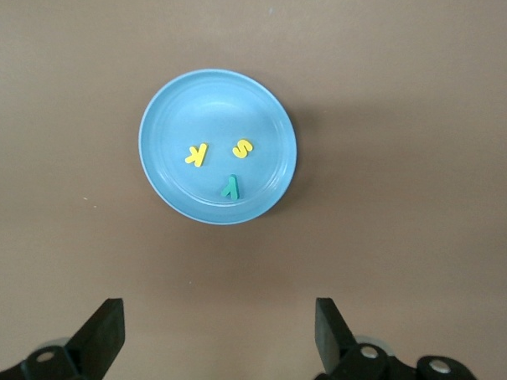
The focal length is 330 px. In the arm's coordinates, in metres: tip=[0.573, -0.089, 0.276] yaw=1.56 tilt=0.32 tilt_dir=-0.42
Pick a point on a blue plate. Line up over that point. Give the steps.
Blue plate: pixel (217, 108)
Spot straight below the gripper: (260, 153)
Offset right in the image ~ -0.053 m
Offset up in the image ~ 0.055 m
Image right, in the arm's axes = (cos(yaw), sin(yaw)) = (cos(1.56), sin(1.56)) = (0.011, 1.000)
Image up, in the arm's axes = (-sin(yaw), cos(yaw)) = (-1.000, 0.011)
Move = offset right * image right + offset up * image up = -0.053 * (0.011, 1.000) + 0.055 * (-1.000, 0.011) = (-0.056, -0.052) m
Goal = tip + move = (0.573, -0.089) + (-0.056, -0.052) = (0.517, -0.141) m
Distance to move = sqrt((-0.056)**2 + (-0.052)**2) = 0.076 m
Lined up before the move (within 0.02 m)? 0.076 >= 0.02, so no
